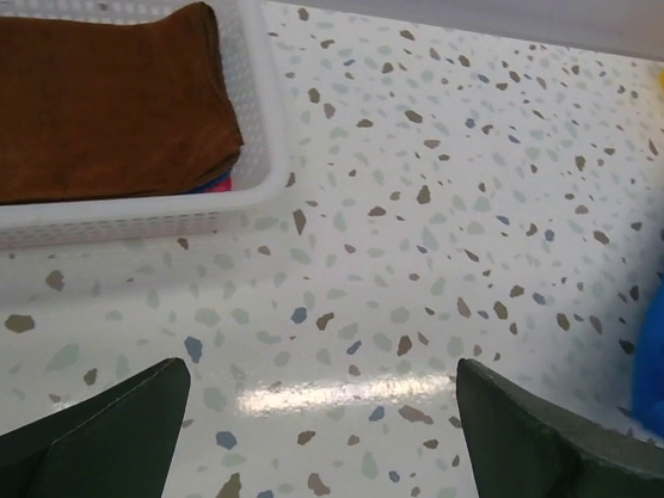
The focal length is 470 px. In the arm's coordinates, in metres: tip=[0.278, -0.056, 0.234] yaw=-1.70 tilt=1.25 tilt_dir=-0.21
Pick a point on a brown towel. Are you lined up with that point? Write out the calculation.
Brown towel: pixel (73, 110)
Spot straight below the gripper: (255, 437)
Gap right in the image ~ -0.160 m
Gap up in the image ~ 0.230 m
Image right, in the arm's axes = (cos(yaw), sin(yaw)) = (cos(-1.70), sin(-1.70)) = (-0.129, -0.992)
Image up, in the arm's axes = (-sin(yaw), cos(yaw)) = (0.992, -0.129)
Move = gap right * image right + gap up * image up = -0.160 * (-0.129, -0.992) + 0.230 * (0.992, -0.129) = (0.249, 0.129) m
New position = tip + move = (0.278, -0.056) + (0.249, 0.129) = (0.527, 0.073) m
Length of the move = sqrt(0.249**2 + 0.129**2) = 0.280 m
Lined up (within 0.02 m)? 0.280 >= 0.02, so no
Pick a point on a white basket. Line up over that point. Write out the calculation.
White basket: pixel (259, 176)
Spot straight below the gripper: (255, 437)
Gap right in the image ~ -0.017 m
Gap up in the image ~ 0.170 m
Image right, in the arm's axes = (cos(yaw), sin(yaw)) = (cos(-1.70), sin(-1.70)) = (-0.129, -0.992)
Image up, in the arm's axes = (-sin(yaw), cos(yaw)) = (0.992, -0.129)
Move = gap right * image right + gap up * image up = -0.017 * (-0.129, -0.992) + 0.170 * (0.992, -0.129) = (0.171, -0.005) m
New position = tip + move = (0.278, -0.056) + (0.171, -0.005) = (0.449, -0.061) m
Length of the move = sqrt(0.171**2 + (-0.005)**2) = 0.171 m
Lined up before moving (within 0.02 m)? 0.171 >= 0.02, so no
